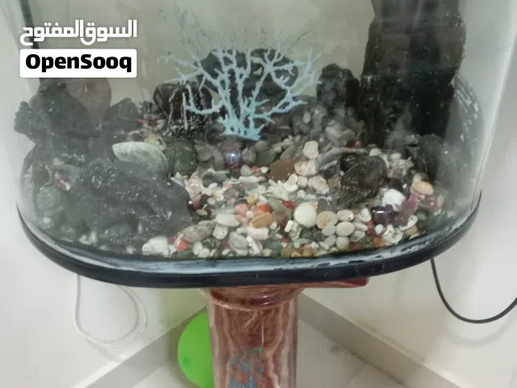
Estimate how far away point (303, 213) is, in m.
0.687
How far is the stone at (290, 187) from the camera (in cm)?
74.3
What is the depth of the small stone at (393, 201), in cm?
74.0
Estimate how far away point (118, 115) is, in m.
0.806
